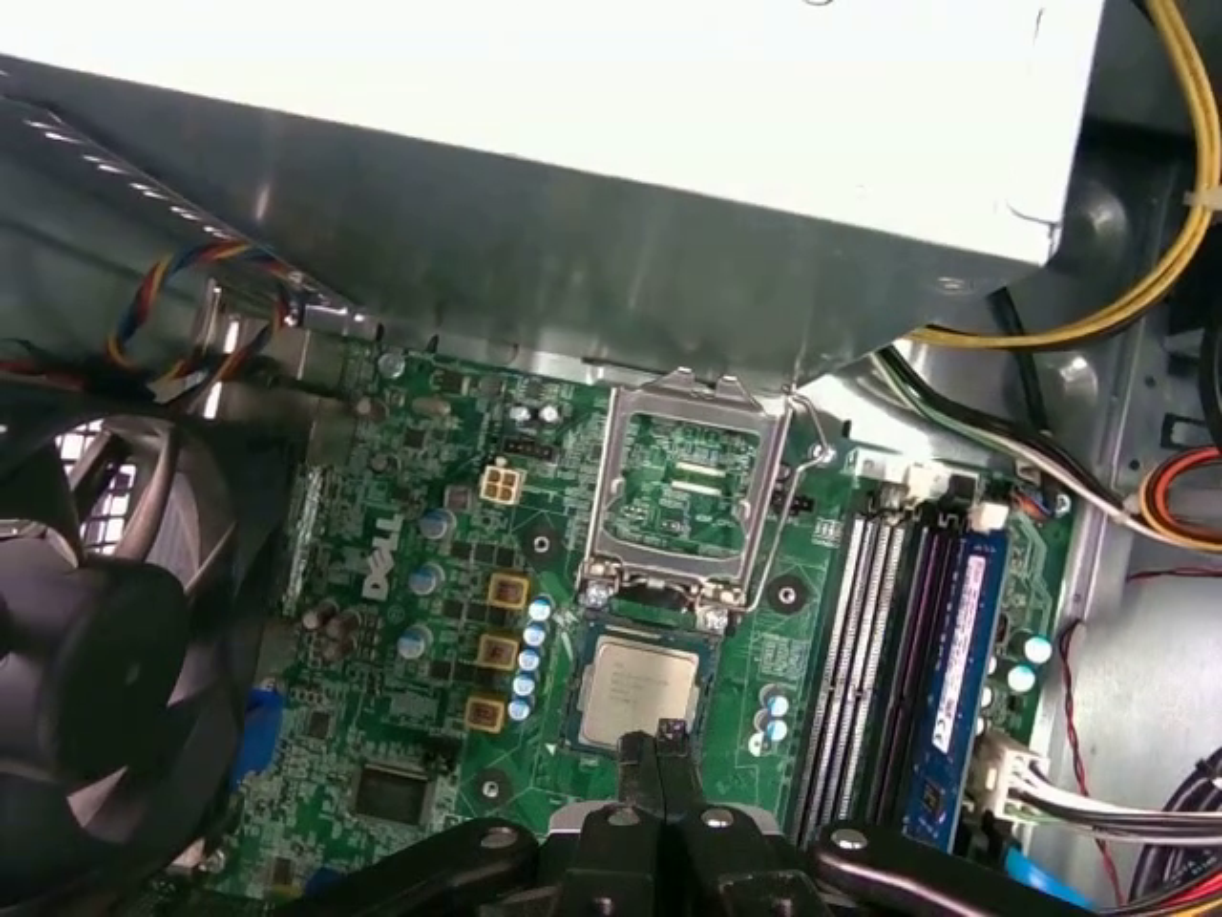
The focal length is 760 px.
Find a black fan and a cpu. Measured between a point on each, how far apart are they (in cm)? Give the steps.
Black fan: pixel (96, 633), depth ≈ 12.2 cm
Cpu: pixel (634, 690), depth ≈ 22.1 cm
Difference across the image ≈ 9.9 cm
Depth difference = 22.1 - 12.2 = 9.9 cm
Straight-line distance = √(difference across the image² + depth difference²) = √(9.9² + 9.9²) = 14.0 cm
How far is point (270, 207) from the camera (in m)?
0.132
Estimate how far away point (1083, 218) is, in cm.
23.7
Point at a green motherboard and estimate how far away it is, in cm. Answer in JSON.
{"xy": [422, 575], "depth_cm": 22.2}
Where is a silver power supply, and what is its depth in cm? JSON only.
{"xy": [575, 155], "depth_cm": 8.7}
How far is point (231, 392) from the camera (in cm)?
19.6
